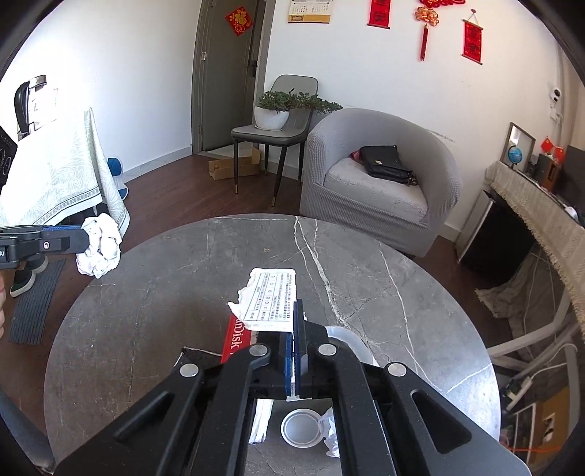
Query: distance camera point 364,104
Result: 119.0 centimeters
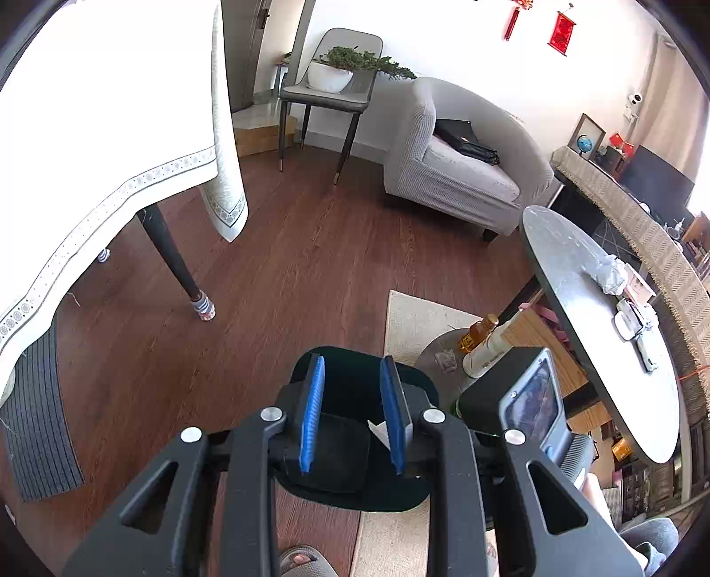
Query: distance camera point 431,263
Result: 104.9 centimeters
